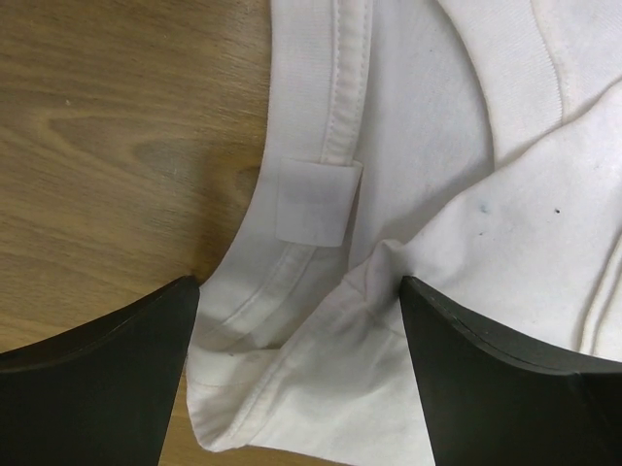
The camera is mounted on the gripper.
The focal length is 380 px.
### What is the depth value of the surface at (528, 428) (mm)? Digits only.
63

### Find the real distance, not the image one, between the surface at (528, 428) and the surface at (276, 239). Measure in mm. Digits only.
100

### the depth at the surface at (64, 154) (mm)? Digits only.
130

